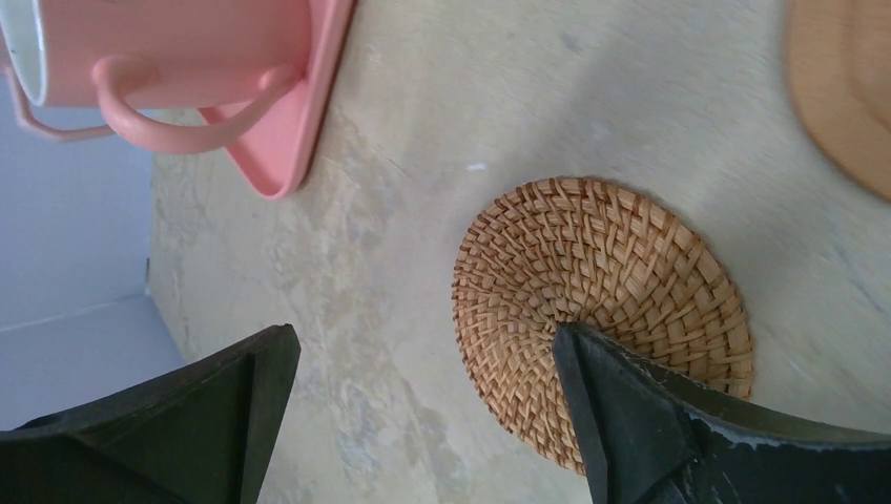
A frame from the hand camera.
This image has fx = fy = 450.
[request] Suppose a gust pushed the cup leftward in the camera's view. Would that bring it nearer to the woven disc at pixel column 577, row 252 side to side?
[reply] no
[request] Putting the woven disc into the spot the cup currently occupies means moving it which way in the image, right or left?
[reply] left
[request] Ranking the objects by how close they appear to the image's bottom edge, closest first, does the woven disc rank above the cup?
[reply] yes
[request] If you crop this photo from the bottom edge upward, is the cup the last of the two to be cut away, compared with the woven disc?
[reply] yes
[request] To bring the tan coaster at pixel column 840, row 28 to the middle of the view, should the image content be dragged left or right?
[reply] left
